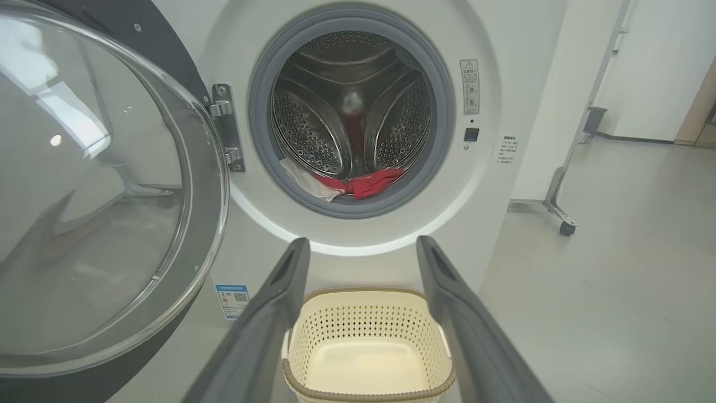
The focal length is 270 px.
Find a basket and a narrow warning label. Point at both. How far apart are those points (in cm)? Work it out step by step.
Basket: pixel (366, 353), depth ~ 55.3 cm
Narrow warning label: pixel (468, 65), depth ~ 38.7 cm
Gap in the image plane ~ 51.8 cm
Depth gap = 55.3 - 38.7 = 16.6 cm
Distance = sqrt(gap in the image plane**2 + depth gap**2) = sqrt(51.8**2 + 16.6**2) = 54.4 cm
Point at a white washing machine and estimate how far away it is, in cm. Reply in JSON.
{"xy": [354, 90], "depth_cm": 67.7}
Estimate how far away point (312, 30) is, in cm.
35.0
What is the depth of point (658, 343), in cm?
60.2
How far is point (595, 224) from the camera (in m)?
1.09
